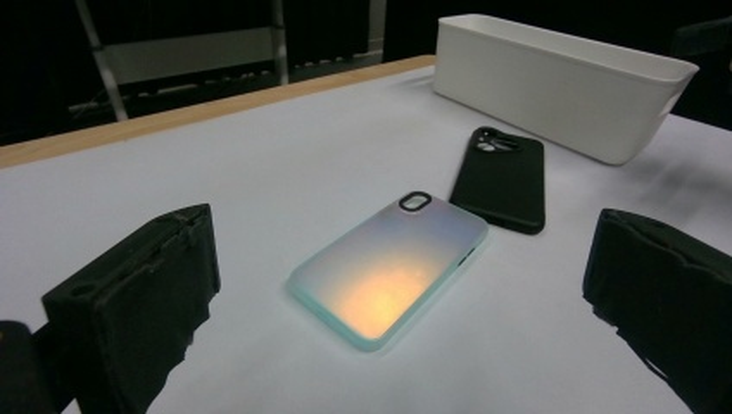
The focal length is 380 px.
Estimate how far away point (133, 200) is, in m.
0.302
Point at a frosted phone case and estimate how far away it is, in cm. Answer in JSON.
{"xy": [365, 282], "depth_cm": 24.5}
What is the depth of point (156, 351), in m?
0.068
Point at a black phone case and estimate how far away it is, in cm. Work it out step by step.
Pixel: (499, 183)
Edges: (462, 167), (543, 190)
Size in the image = √((543 − 462)² + (190 − 167)²) = 84 px
Real size ≈ 7.4 cm
Depth = focal length × real size ÷ size in the image = 380 × 7.4 ÷ 84 = 33.5 cm
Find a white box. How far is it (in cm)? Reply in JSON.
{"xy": [587, 92], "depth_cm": 37.5}
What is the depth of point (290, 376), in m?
0.194
